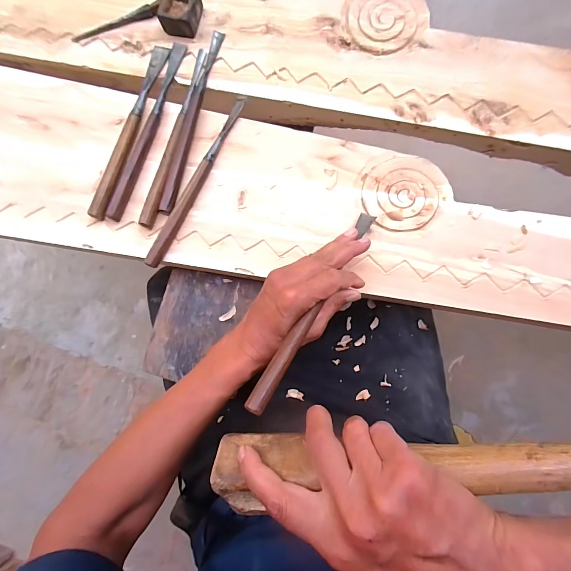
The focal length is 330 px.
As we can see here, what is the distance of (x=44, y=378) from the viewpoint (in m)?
1.010

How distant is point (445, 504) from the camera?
19.6 centimetres

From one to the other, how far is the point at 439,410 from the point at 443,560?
0.932 ft

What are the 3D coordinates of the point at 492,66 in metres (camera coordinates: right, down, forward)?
(0.266, -0.281, 0.423)

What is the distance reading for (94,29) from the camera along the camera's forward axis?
47.0 centimetres

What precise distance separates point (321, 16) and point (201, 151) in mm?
245

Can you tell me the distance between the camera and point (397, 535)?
7.52 inches

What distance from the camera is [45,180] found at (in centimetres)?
45.1

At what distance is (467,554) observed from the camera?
0.192 meters

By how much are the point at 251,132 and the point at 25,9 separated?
1.298 ft

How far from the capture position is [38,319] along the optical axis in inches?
41.16

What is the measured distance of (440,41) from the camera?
43.0 centimetres

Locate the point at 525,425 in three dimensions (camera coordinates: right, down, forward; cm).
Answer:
(66.6, 38.9, 91.3)

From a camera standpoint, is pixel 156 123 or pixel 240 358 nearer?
pixel 240 358

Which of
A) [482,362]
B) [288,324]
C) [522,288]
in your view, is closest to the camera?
[288,324]

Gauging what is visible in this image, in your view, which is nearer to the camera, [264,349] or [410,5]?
[264,349]

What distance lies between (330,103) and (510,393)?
0.946 m

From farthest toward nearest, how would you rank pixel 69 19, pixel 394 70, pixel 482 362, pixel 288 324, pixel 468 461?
1. pixel 482 362
2. pixel 69 19
3. pixel 394 70
4. pixel 288 324
5. pixel 468 461

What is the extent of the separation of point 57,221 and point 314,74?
40.1 cm

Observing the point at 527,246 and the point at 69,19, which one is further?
the point at 69,19

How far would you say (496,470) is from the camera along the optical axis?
211mm

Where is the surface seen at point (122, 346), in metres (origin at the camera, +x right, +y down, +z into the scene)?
(-0.515, 0.193, 1.036)

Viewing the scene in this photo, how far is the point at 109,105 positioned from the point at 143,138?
9.2cm
